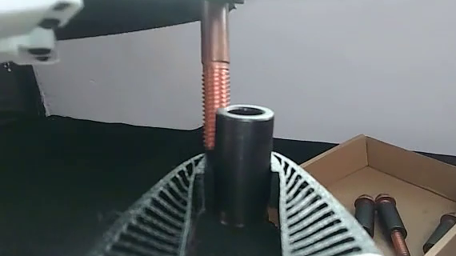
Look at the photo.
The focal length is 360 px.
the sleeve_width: 0.02 metres
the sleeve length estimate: 0.04 metres
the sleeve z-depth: 0.12 metres
